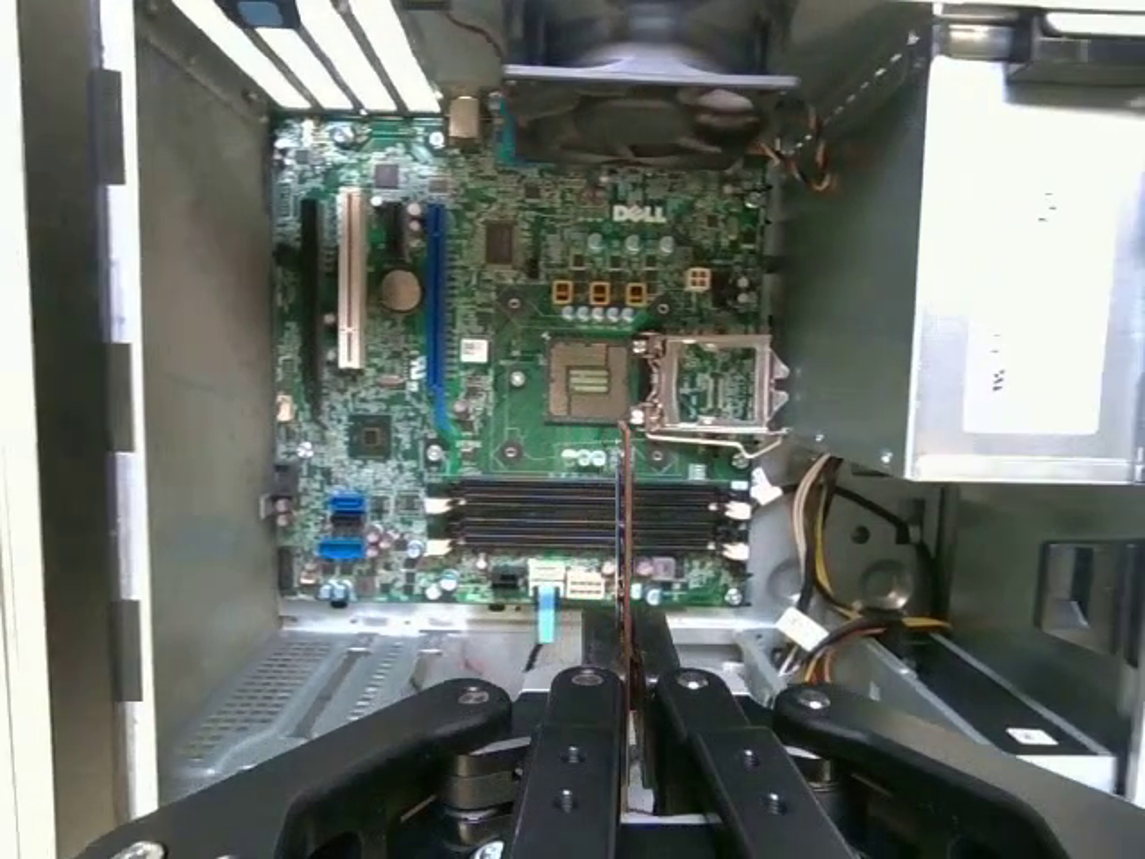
need width of the square processor socket at x=585, y=367
(Unit: mm) Just the number.
40

What's the camera depth reading for the square processor socket at x=585, y=367 in mm? Just the number.
360

Depth to the green motherboard, please. (Unit: mm) Just the number.
361

